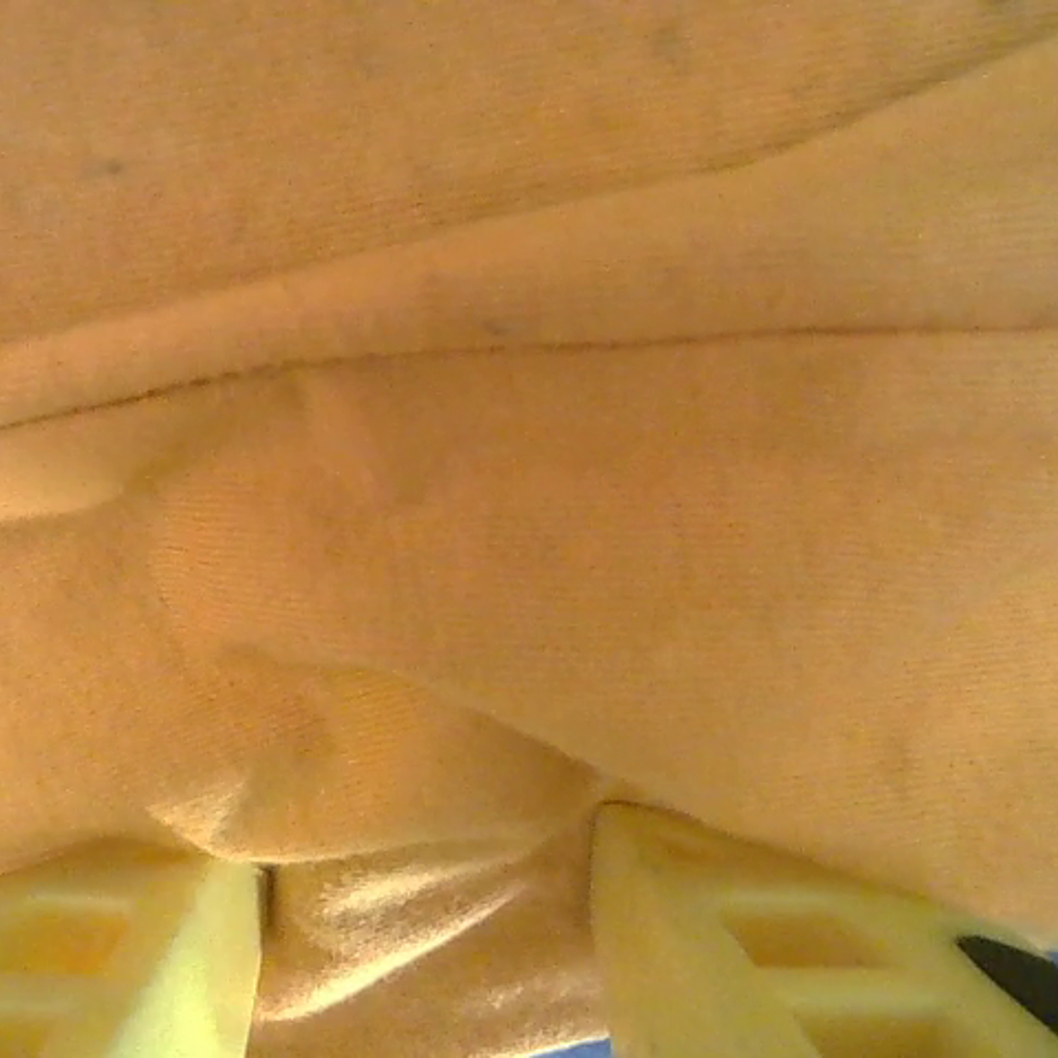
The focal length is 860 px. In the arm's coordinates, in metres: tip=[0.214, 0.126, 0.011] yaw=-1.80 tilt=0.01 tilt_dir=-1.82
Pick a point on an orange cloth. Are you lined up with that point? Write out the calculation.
Orange cloth: at (342, 441)
Spot straight below the gripper: (431, 845)
Offset right in the image ≈ -0.007 m
Offset up in the image ≈ 0.048 m
Image right, in the arm's axes = (cos(yaw), sin(yaw)) = (cos(-1.80), sin(-1.80)) = (-0.227, -0.974)
Image up, in the arm's axes = (-sin(yaw), cos(yaw)) = (0.974, -0.227)
Move = offset right * image right + offset up * image up = -0.007 * (-0.227, -0.974) + 0.048 * (0.974, -0.227) = (0.048, -0.004) m
New position = tip + move = (0.214, 0.126) + (0.048, -0.004) = (0.262, 0.122) m
Distance to move = sqrt(0.048^2 + (-0.004)^2) = 0.048 m
Lined up (within 0.02 m)? 0.048 >= 0.02, so no
